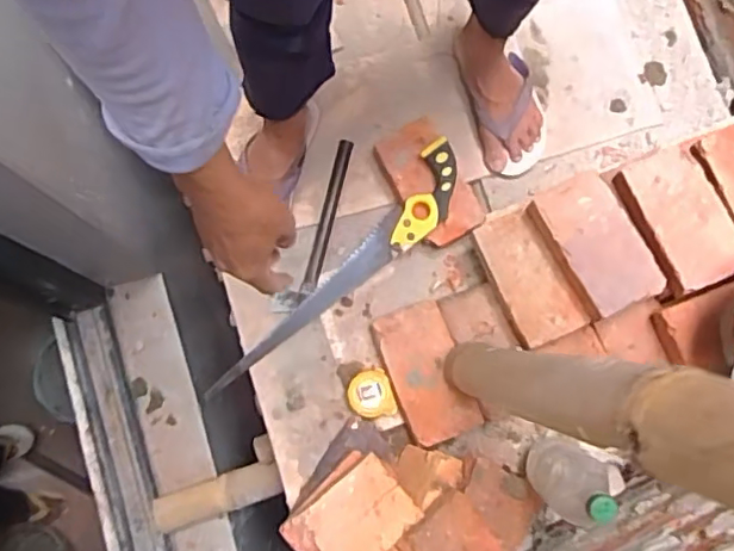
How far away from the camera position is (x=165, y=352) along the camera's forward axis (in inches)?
45.12

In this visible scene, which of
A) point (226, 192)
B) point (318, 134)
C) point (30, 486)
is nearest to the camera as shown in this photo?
point (226, 192)

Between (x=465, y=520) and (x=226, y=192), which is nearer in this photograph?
(x=226, y=192)

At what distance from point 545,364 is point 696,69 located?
0.711 m

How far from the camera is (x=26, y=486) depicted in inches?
66.95

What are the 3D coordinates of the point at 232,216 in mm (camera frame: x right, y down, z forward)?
(-99, -44, 505)

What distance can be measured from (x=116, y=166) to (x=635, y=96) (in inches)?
33.19

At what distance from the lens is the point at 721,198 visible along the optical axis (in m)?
0.878

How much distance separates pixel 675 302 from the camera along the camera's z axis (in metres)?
0.902

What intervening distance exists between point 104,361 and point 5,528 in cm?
79.6

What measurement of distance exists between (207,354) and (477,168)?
815mm

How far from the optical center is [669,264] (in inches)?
34.47

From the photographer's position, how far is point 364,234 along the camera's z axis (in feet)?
3.428

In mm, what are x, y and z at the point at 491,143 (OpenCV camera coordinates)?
(191, -202, 1034)

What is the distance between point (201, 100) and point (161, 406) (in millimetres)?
808

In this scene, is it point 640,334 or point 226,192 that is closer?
point 226,192

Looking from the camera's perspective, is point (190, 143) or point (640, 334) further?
point (640, 334)

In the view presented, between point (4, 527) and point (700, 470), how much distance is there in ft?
5.552

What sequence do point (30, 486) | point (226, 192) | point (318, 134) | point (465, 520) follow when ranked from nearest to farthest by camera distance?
point (226, 192) → point (465, 520) → point (318, 134) → point (30, 486)

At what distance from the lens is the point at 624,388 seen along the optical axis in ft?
1.449

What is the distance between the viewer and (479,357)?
2.734 feet

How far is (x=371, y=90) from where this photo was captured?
108.2cm

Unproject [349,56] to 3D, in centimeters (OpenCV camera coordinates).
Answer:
(-2.7, -35.2, 109.2)
